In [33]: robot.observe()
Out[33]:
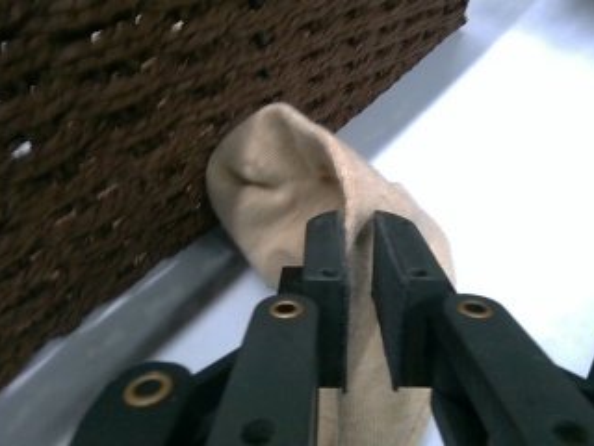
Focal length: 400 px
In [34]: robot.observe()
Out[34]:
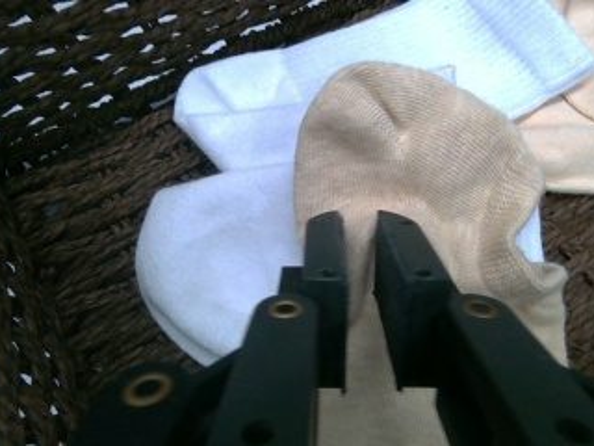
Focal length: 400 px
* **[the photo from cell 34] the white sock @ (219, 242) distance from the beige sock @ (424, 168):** 2.7 inches
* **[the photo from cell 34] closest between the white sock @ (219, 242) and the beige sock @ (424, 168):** The beige sock
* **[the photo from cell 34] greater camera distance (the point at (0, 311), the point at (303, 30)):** The point at (303, 30)
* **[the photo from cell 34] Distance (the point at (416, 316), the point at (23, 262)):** 5.1 inches
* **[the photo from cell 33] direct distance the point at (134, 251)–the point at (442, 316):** 4.5 inches
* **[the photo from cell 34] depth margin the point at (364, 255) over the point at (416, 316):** 0.9 inches
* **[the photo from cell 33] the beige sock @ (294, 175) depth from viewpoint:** 5.5 inches
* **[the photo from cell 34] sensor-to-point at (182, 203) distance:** 5.4 inches
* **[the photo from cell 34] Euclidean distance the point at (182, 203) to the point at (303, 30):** 3.9 inches
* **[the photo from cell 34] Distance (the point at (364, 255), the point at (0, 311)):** 4.0 inches
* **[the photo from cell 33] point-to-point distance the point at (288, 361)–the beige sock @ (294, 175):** 3.5 inches
